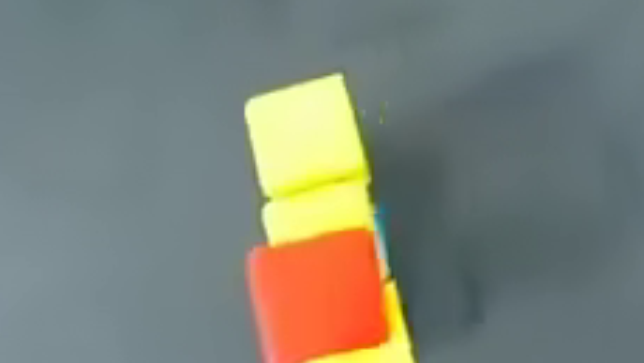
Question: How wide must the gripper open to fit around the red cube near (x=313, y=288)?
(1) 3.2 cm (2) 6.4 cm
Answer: 1

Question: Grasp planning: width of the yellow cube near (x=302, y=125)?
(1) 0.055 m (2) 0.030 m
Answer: 2

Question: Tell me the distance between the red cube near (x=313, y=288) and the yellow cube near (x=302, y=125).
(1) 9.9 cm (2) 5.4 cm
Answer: 2

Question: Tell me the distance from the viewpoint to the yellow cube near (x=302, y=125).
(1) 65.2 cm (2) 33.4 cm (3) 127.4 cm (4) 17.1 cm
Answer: 4

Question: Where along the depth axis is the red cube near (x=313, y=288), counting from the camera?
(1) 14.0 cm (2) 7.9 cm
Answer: 1

